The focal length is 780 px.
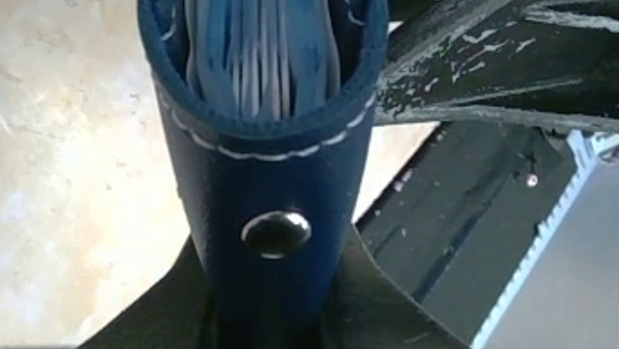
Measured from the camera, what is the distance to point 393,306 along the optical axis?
9.7cm

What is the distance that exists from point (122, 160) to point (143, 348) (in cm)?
24.7

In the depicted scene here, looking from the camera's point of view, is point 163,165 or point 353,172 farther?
point 163,165

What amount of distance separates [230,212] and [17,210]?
0.788ft

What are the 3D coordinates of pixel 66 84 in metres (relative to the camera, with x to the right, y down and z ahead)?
(-0.096, -0.036, 0.302)

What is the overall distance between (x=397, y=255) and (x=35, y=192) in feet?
0.706

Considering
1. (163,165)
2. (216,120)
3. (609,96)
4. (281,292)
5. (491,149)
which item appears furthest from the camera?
(491,149)

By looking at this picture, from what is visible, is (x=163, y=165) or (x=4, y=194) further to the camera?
(x=163, y=165)

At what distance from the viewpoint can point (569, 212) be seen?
565 millimetres

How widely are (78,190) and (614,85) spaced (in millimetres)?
213

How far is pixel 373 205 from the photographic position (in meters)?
0.430

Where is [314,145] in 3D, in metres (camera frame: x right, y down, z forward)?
(0.000, -0.003, 0.068)

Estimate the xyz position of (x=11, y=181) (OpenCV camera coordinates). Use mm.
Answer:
(-112, 3, 290)

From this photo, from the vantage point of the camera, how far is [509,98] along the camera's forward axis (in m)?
0.155

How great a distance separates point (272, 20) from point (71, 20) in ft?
0.803

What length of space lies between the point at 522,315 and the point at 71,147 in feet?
1.102

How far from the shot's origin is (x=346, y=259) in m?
0.113

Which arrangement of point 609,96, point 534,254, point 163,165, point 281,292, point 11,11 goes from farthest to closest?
point 534,254 > point 163,165 > point 11,11 > point 609,96 > point 281,292

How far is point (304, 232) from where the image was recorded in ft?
0.258

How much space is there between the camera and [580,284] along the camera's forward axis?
0.577 metres

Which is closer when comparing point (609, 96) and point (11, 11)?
point (609, 96)

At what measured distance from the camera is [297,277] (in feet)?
0.279

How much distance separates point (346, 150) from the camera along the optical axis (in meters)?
0.073
